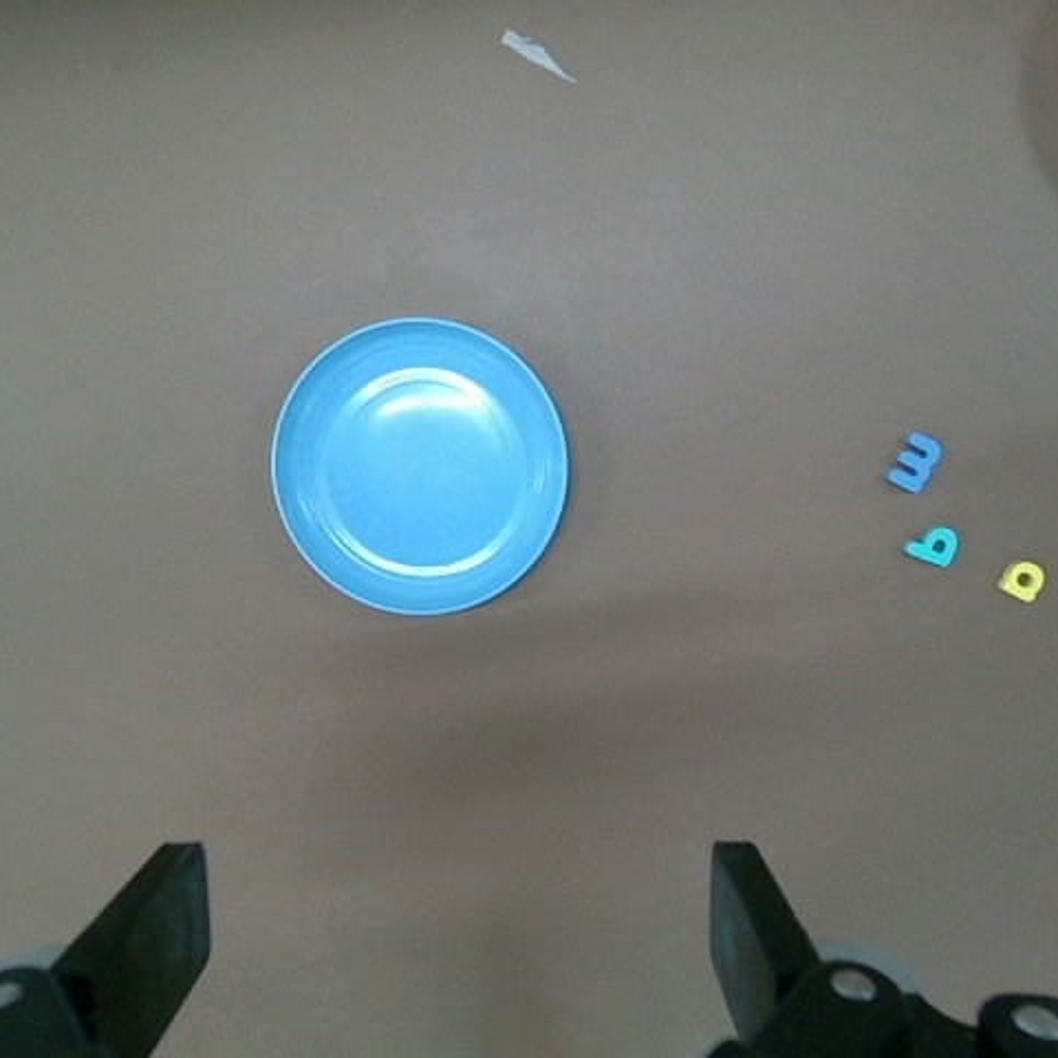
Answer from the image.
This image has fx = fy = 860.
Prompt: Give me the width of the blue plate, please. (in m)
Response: 0.199

